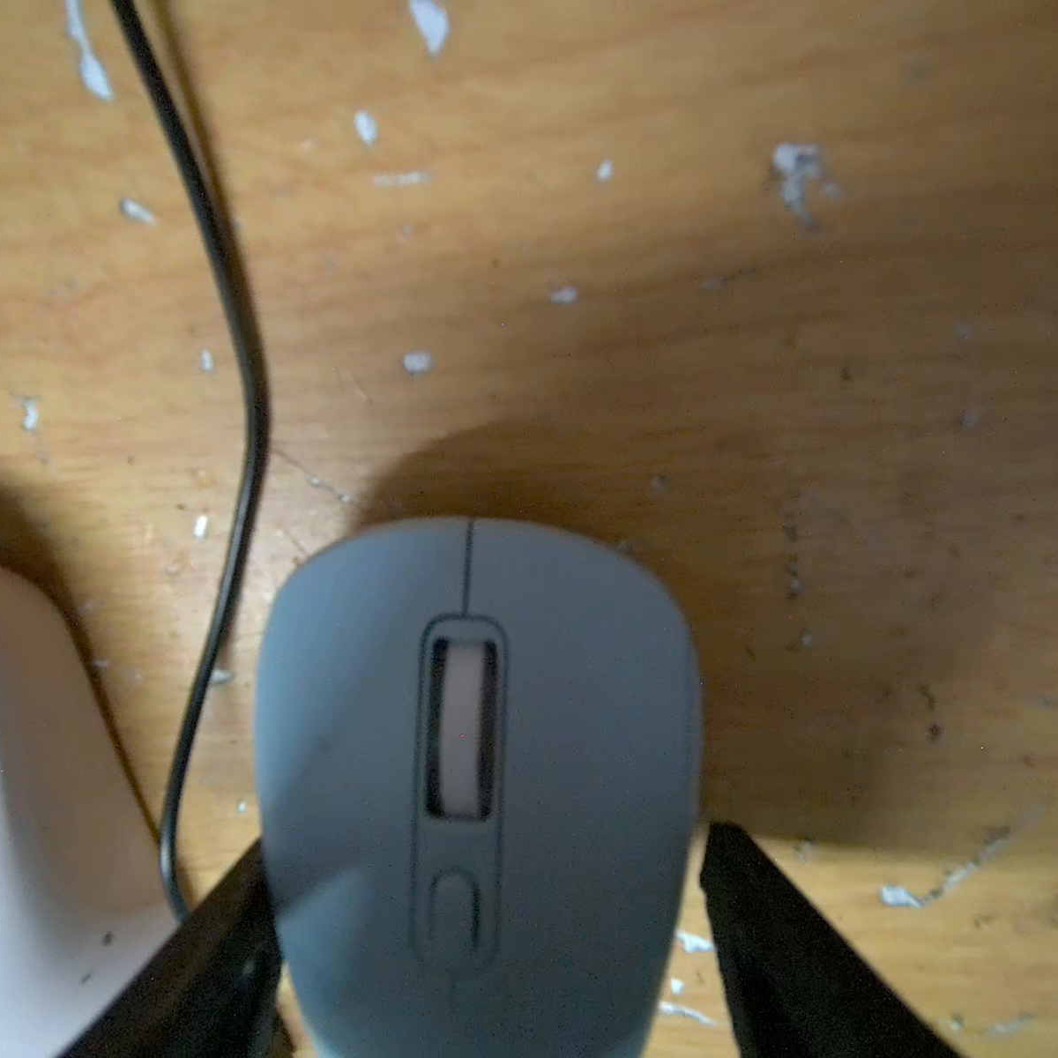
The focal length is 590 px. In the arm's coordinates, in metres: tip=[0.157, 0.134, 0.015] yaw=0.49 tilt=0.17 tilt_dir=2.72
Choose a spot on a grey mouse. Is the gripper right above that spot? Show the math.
Grey mouse: at (482, 692)
Where the gripper would land: (493, 809)
Error right in the image ≈ 0.001 m
Error up in the image ≈ 0.039 m
Image right, in the arm's axes = (cos(yaw), sin(yaw)) = (cos(0.49), sin(0.49)) = (0.882, 0.471)
Image up, in the arm's axes = (-sin(yaw), cos(yaw)) = (-0.471, 0.882)
Move = error right × image right + error up × image up = 0.001 × (0.882, 0.471) + 0.039 × (-0.471, 0.882) = (-0.017, 0.035) m
New position = tip + move = (0.157, 0.134) + (-0.017, 0.035) = (0.140, 0.169) m
Distance to move = √((-0.017)² + 0.035²) = 0.039 m
Lined up (within 0.02 m)? 0.039 ≥ 0.02, so no
